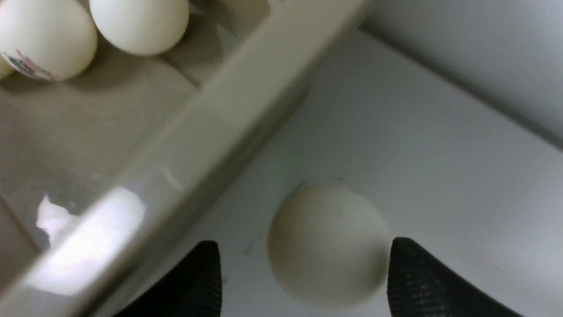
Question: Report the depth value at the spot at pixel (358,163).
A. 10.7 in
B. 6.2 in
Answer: B

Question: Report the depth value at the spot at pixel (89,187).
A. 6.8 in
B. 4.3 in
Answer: A

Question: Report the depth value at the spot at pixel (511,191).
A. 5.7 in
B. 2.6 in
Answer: A

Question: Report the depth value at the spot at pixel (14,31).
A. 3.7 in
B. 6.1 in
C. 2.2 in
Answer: B

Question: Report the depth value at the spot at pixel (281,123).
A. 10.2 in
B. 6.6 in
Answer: B

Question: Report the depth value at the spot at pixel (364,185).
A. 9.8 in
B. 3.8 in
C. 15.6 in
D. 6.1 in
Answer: D

